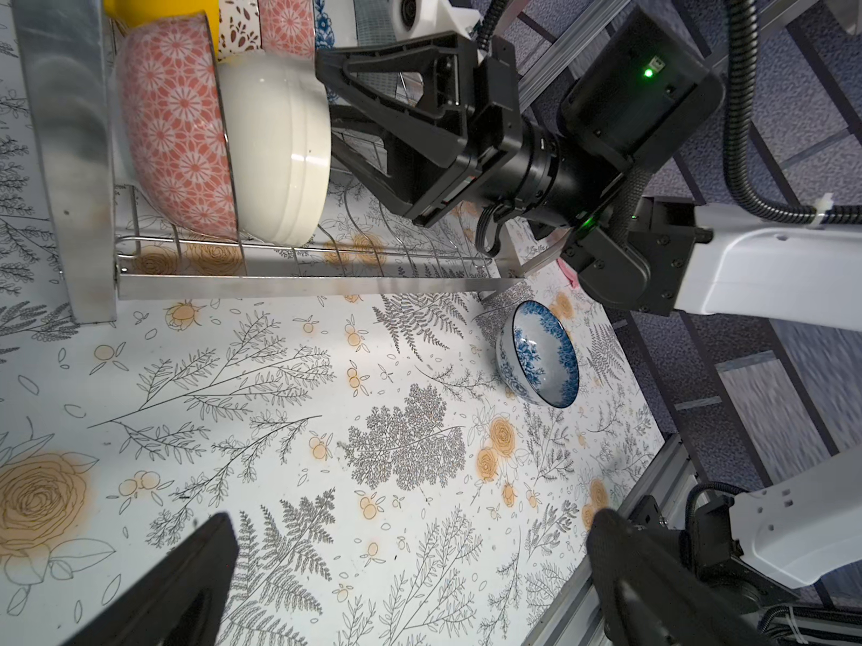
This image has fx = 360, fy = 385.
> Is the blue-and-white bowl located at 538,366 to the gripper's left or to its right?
I'd say right.
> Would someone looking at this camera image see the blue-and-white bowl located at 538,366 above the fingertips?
Yes.
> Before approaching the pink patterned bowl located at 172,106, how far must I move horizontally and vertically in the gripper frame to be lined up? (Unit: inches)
Shift 4.3 in to the left and 3.8 in up.
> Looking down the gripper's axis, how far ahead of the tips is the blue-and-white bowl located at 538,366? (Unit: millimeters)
It's 319 mm.
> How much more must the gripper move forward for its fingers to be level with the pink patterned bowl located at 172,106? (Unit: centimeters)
It's 12.9 cm.
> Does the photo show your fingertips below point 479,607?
No.
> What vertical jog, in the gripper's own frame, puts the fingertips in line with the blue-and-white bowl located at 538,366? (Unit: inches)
The gripper should go 6.5 in down.
